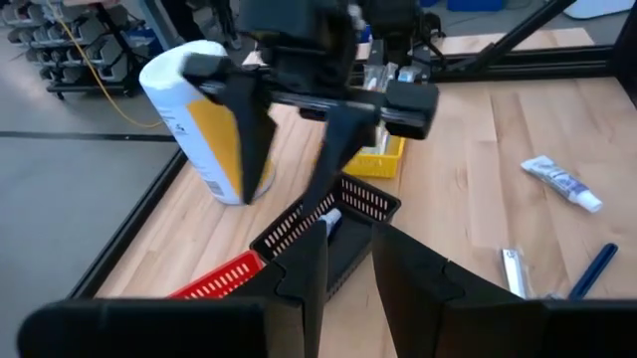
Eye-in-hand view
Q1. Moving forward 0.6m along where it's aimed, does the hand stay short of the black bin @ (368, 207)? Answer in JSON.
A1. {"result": false}

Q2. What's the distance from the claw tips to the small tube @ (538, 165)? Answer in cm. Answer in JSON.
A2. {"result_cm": 42.6}

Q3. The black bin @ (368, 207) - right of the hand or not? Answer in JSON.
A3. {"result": true}

